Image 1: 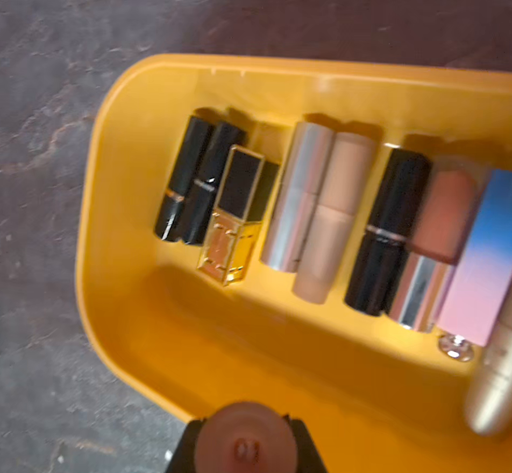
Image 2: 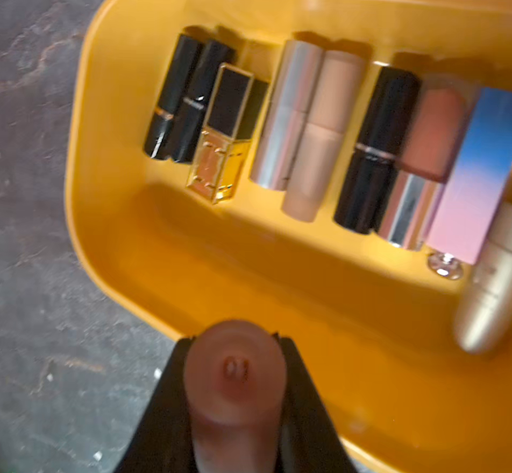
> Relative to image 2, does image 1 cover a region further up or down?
up
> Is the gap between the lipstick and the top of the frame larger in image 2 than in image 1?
no
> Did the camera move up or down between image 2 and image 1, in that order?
up
